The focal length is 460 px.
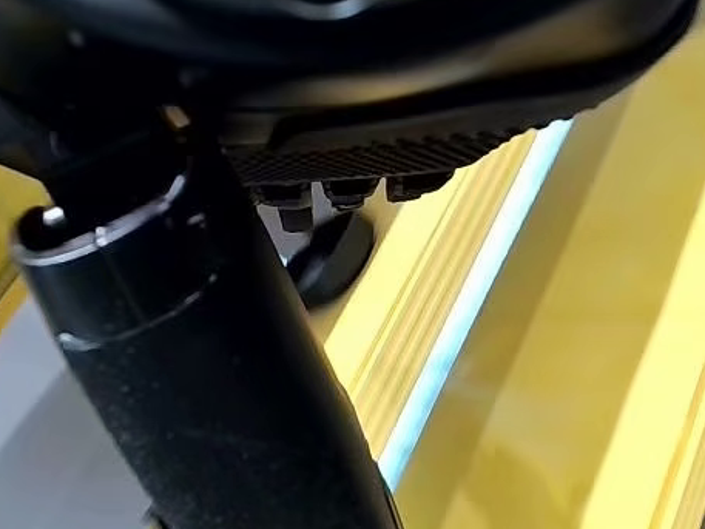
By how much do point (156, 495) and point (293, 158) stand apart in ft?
0.194

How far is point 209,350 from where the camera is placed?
6.3 centimetres

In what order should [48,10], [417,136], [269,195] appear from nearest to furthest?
[48,10], [417,136], [269,195]

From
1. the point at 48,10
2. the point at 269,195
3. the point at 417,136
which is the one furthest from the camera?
the point at 269,195

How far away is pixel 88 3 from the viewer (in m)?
0.043

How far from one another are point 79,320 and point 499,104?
6.1cm

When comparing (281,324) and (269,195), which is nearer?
(281,324)

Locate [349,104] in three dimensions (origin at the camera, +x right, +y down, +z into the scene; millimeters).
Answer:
(-1, -19, 58)

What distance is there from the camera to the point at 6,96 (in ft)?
0.169

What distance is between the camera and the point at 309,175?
0.260 ft

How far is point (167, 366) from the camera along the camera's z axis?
6.2 centimetres

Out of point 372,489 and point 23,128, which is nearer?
point 23,128

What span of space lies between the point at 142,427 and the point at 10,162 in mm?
41

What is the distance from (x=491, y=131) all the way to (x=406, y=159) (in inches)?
0.50

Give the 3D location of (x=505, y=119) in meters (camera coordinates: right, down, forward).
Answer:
(0.020, -0.019, 0.068)

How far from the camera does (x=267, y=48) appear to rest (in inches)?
1.95

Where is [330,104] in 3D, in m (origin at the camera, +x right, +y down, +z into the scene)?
(-0.003, -0.019, 0.058)

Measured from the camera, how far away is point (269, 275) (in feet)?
0.226

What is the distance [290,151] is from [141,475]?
0.188 feet

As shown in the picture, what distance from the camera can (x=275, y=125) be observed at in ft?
0.203

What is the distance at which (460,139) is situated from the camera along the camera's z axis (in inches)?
2.85

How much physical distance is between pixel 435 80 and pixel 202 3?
0.027m
